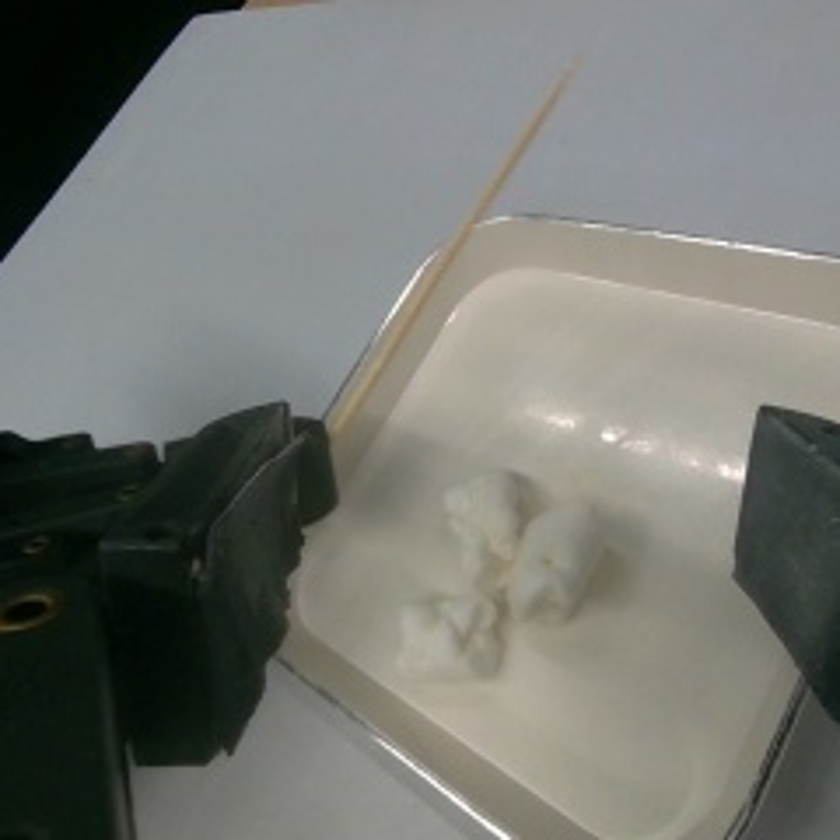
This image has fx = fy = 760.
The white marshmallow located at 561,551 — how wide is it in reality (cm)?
1.8
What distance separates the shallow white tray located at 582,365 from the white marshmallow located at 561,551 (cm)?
6.8
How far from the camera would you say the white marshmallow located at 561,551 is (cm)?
17.5
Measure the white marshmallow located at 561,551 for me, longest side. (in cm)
3.0
